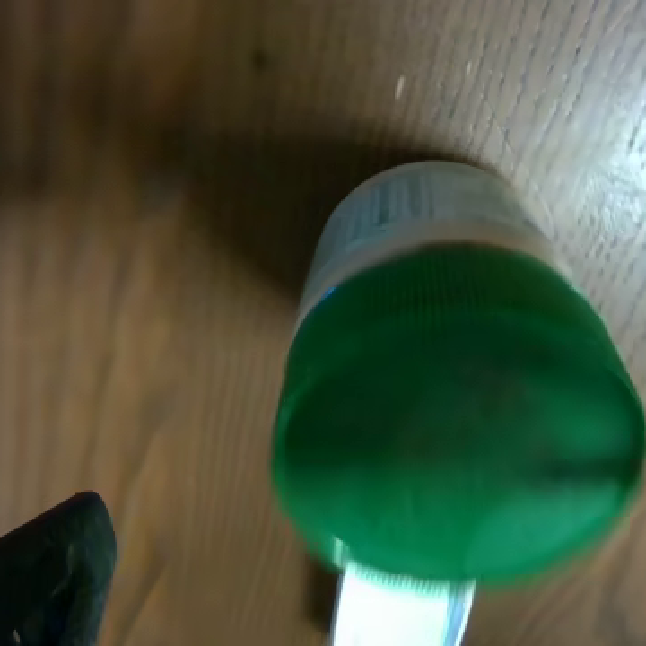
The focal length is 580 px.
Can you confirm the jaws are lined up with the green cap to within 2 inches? yes
